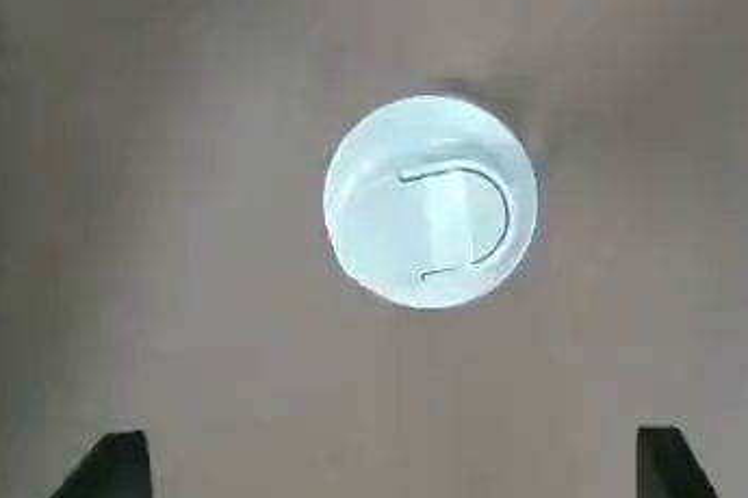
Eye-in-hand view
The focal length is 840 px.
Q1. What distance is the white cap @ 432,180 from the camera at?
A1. Estimated at 202 mm.

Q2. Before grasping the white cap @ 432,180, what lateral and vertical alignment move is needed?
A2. Go 5 mm right and 40 mm up.

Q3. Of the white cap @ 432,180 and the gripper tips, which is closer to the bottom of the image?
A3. The gripper tips are nearer the bottom of the image than the white cap @ 432,180.

